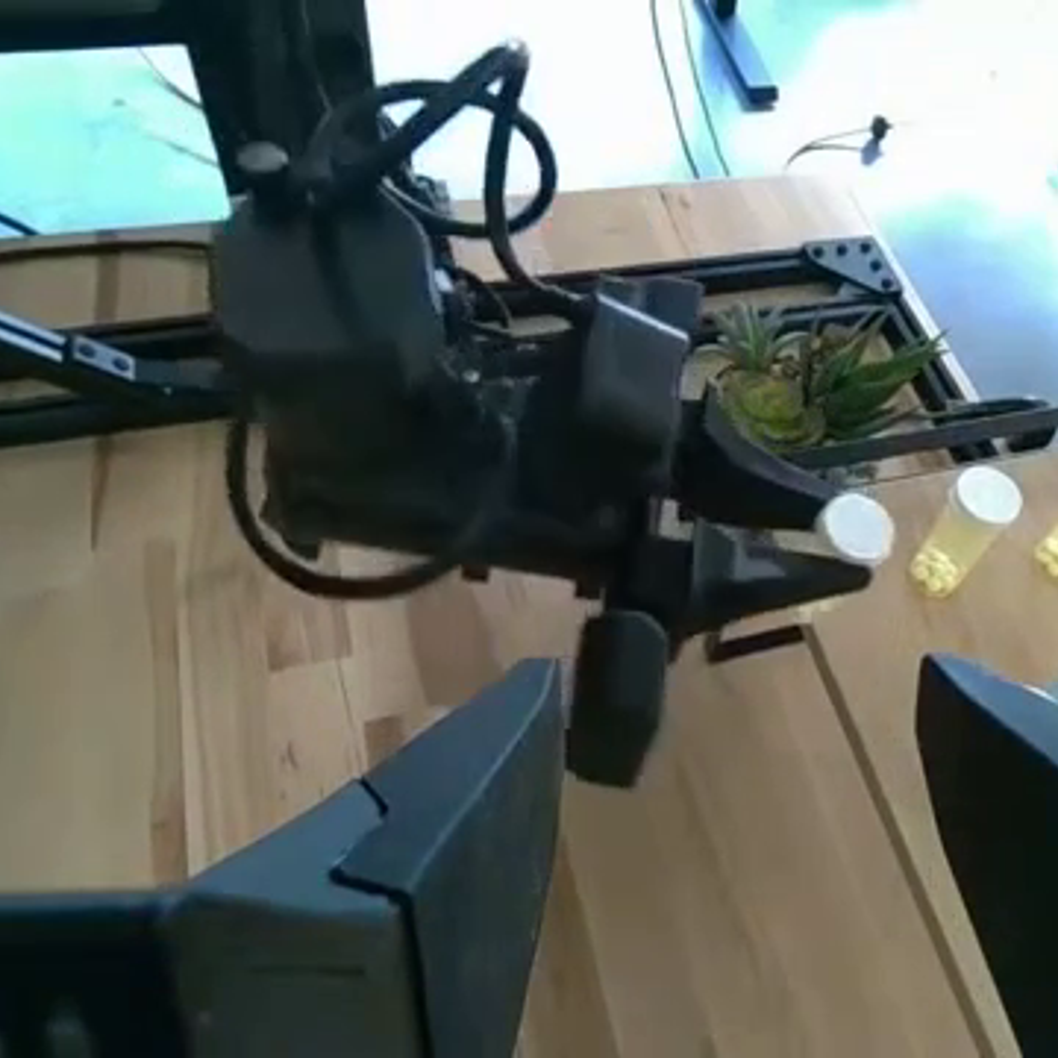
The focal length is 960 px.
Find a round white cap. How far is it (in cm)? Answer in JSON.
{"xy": [853, 524], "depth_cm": 36.5}
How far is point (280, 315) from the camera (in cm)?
26.4
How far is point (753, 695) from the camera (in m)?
0.54
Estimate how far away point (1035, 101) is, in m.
2.50
